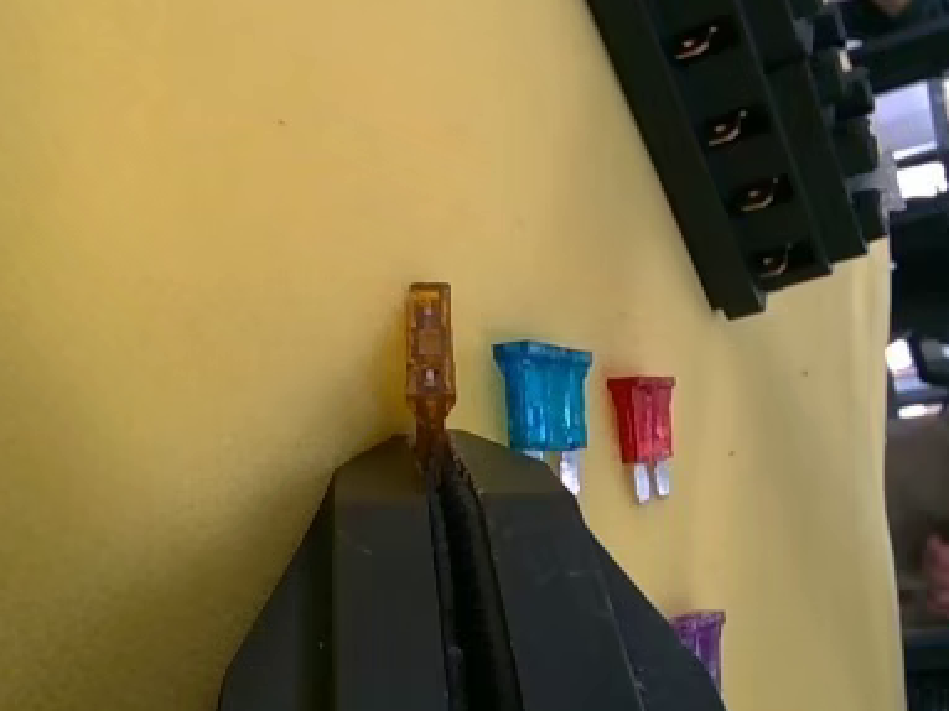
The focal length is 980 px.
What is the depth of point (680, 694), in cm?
6.4
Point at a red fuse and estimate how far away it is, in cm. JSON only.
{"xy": [642, 397], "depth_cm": 15.3}
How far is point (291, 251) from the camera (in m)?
0.093
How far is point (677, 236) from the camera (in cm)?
19.7
